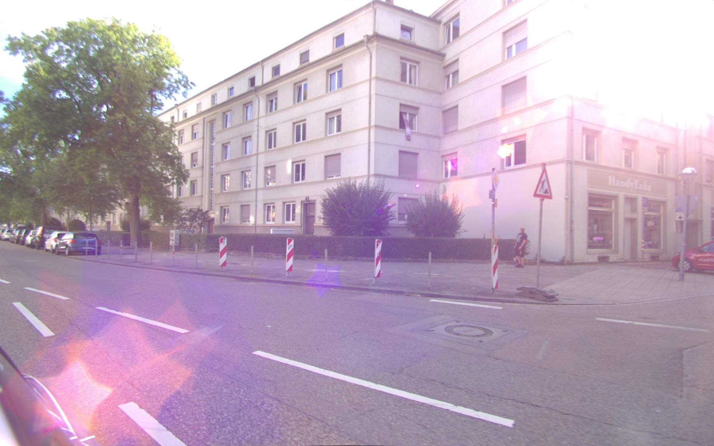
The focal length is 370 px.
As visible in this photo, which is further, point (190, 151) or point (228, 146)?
point (190, 151)

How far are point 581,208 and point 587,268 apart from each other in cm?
329

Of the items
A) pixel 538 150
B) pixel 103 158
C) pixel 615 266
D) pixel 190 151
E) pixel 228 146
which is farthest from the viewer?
pixel 190 151

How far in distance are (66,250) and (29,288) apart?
14453 millimetres

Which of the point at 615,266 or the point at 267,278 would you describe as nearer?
the point at 267,278

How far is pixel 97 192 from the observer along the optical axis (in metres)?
37.0

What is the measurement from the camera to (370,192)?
63.5ft

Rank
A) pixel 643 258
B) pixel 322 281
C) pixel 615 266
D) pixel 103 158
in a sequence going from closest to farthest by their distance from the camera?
pixel 322 281
pixel 615 266
pixel 643 258
pixel 103 158

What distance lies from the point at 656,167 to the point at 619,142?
3902 millimetres

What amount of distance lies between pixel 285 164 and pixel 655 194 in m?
24.1

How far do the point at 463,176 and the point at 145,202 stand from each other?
22.4 meters

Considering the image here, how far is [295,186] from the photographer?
28179mm

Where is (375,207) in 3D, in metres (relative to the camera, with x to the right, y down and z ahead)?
(1.17, -0.70, 18.21)

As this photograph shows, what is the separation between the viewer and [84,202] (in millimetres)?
36826

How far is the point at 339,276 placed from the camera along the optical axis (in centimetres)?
1212

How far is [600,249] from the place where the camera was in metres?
18.8

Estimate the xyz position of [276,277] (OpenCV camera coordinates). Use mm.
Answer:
(-2381, 1725, 11818)

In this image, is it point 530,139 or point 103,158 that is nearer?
point 530,139

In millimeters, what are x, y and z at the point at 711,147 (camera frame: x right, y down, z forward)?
(23783, -4775, 24468)

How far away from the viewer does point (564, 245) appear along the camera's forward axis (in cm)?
1750

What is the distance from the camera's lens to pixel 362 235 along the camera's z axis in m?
18.2

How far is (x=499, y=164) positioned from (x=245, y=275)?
15.5m

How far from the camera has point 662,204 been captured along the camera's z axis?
21840mm
